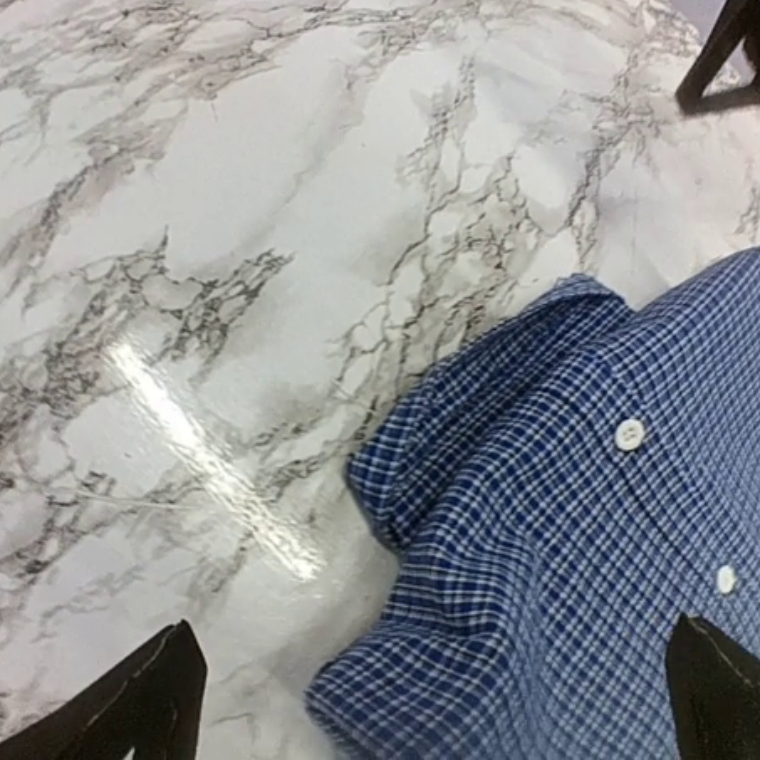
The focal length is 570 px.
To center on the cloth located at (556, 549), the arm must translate right.
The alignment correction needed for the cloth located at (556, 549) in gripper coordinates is 0.045 m right and 0.054 m down.
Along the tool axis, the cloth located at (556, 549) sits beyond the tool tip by 0.088 m.
